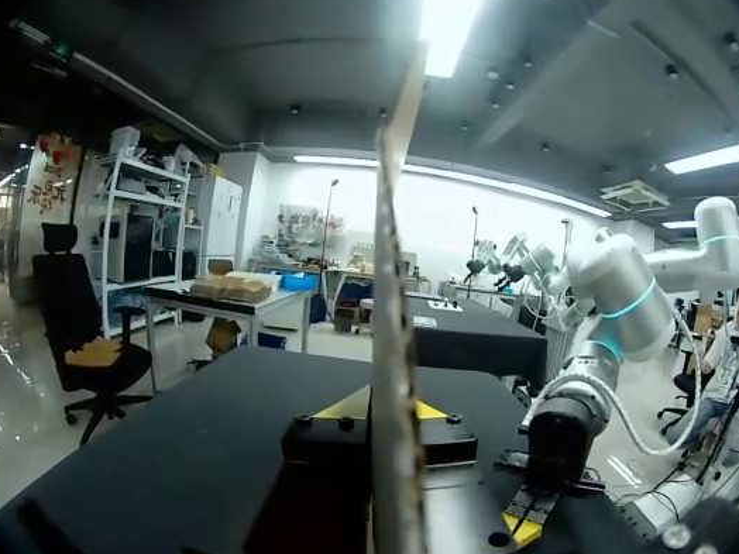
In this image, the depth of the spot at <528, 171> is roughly 4.17m.
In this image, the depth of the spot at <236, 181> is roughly 4.18m.
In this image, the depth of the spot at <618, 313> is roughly 0.32m.
